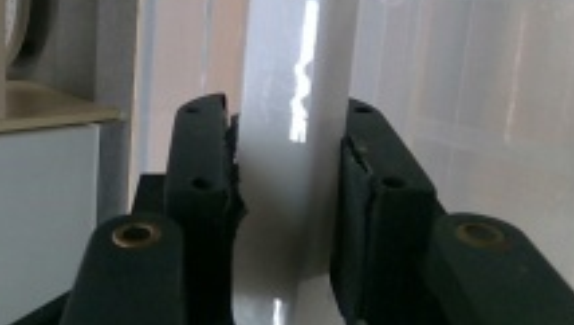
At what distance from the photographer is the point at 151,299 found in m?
0.065

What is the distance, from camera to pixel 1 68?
1307 mm

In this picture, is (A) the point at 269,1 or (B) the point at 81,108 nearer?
(A) the point at 269,1

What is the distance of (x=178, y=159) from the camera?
0.092m

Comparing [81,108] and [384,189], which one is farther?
[81,108]

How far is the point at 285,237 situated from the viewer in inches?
3.74

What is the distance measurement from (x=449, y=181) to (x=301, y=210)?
22.3cm

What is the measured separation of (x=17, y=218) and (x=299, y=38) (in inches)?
58.39

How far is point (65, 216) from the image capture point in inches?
59.19

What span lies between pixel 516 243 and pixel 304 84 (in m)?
0.036

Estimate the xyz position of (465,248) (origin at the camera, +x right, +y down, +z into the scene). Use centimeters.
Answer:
(2.2, 1.0, 7.7)

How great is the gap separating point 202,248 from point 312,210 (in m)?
0.019

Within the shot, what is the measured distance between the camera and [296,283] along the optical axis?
0.316 ft

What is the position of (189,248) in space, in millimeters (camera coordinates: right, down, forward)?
(-14, 12, 85)

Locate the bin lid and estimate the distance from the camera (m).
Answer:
[288,192], 0.094 m

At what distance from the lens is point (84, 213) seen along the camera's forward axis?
1.545 metres

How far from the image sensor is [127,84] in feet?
5.002

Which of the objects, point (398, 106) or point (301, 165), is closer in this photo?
point (301, 165)
